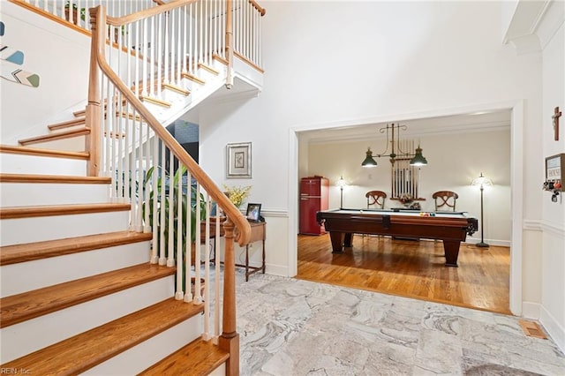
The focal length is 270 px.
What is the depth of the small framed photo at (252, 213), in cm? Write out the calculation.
Endpoints: (253, 203), (253, 221)
True size ≈ 26.8 cm
Size in pixels = 221 - 203 = 18 px
Depth = focal length × true size / size in pixels = 270 × 26.8 / 18 = 402.0 cm
